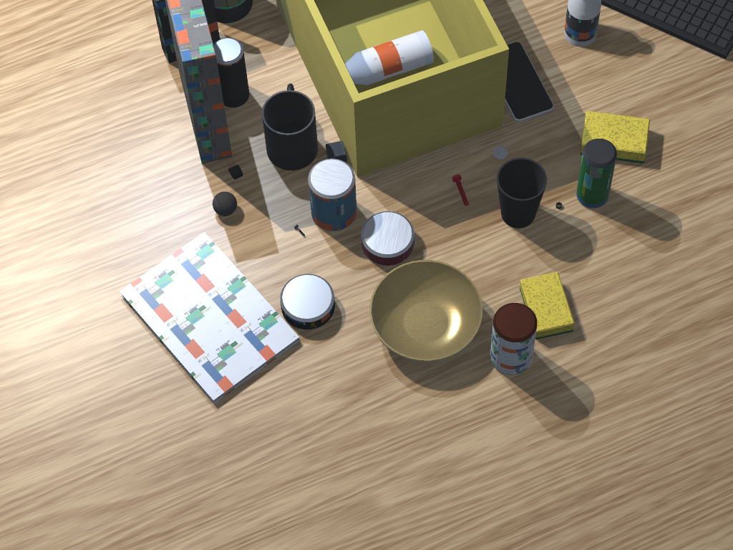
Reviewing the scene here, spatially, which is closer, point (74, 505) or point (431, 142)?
point (74, 505)

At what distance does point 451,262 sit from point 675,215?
0.373 m

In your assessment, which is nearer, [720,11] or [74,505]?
[74,505]

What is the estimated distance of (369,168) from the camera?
2947 mm

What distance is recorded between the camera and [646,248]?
288.3 cm

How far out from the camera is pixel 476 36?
9.547 ft

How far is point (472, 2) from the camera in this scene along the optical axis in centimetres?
286.1

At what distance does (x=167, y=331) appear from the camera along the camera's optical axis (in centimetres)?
281.5

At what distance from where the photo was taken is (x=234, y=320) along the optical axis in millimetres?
2822

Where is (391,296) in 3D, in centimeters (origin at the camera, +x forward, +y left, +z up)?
(283.3, -3.9, -3.4)

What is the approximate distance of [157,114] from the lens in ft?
9.921

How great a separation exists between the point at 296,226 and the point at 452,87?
337 millimetres

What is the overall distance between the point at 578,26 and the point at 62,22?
0.886m

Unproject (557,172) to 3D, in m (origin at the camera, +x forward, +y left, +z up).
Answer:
(2.954, -0.314, 0.168)

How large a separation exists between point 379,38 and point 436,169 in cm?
27.8

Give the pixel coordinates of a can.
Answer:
(332, 194)

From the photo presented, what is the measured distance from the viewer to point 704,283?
112.27 inches
